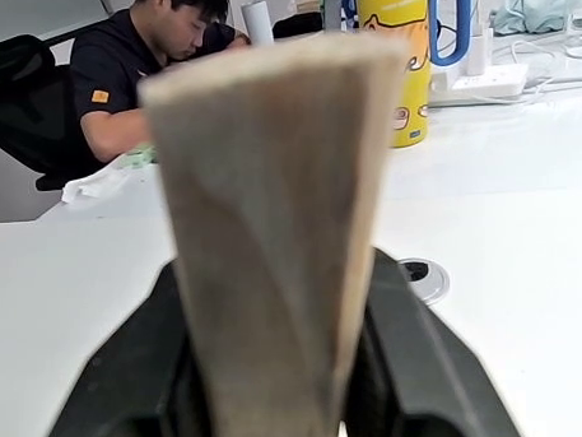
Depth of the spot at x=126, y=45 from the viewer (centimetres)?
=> 100.7
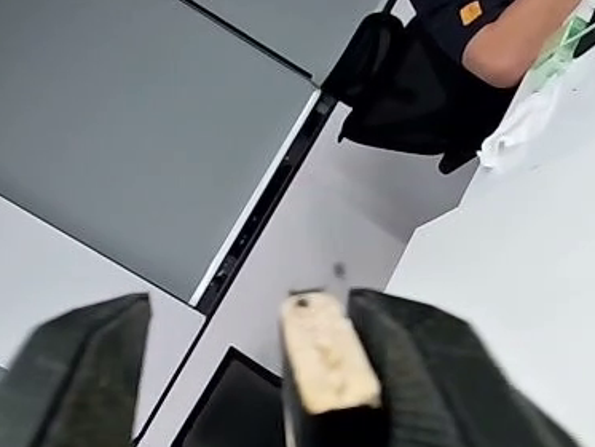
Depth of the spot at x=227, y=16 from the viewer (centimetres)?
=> 206.9
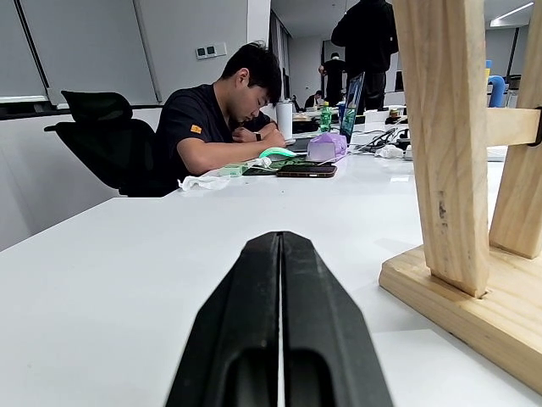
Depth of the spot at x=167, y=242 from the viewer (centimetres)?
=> 34.6
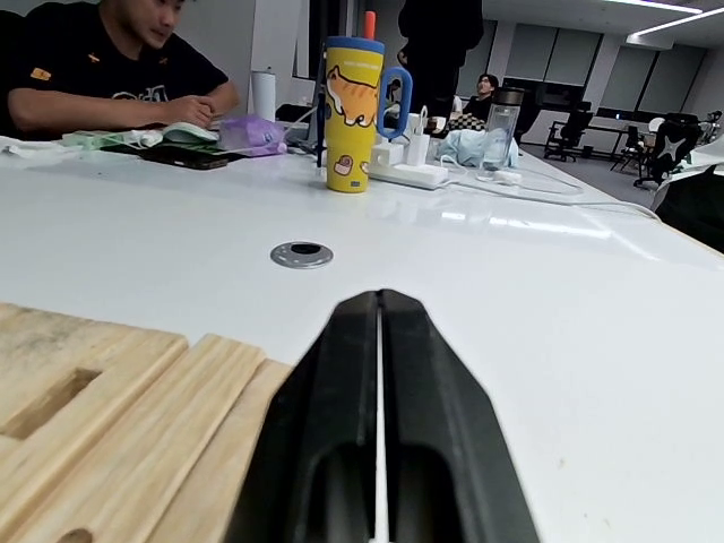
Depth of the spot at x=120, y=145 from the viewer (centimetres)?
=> 67.2
